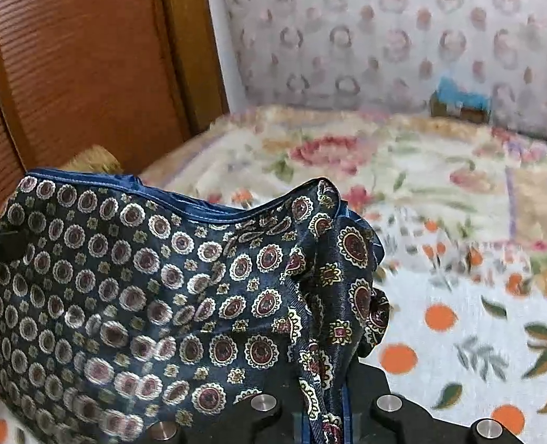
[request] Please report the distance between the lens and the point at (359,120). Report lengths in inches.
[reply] 46.6 in
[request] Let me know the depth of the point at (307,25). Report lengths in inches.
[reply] 65.7 in
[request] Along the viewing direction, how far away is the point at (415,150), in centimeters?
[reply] 93.4 cm
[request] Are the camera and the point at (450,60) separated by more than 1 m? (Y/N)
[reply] Y
